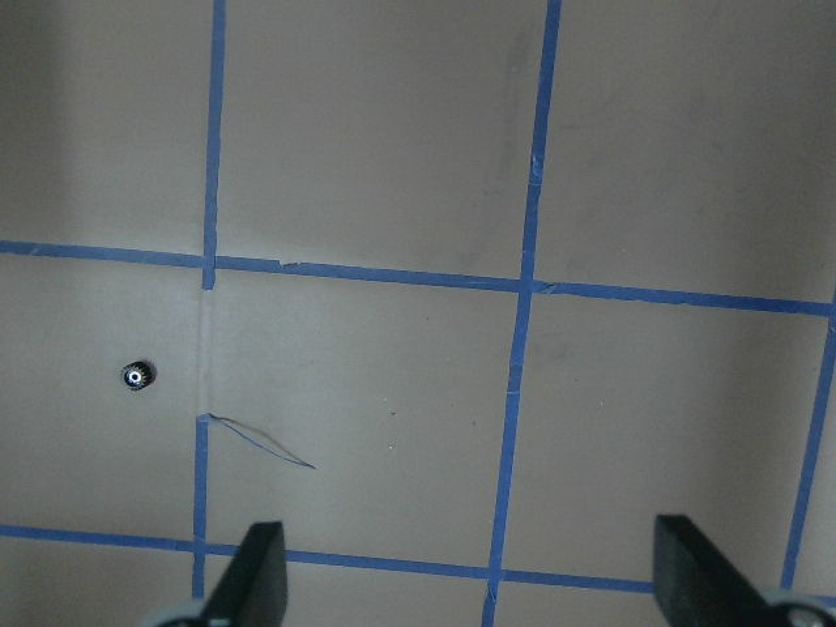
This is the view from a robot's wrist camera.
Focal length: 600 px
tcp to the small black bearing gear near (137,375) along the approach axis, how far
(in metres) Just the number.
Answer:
0.318
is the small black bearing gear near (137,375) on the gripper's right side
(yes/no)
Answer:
no
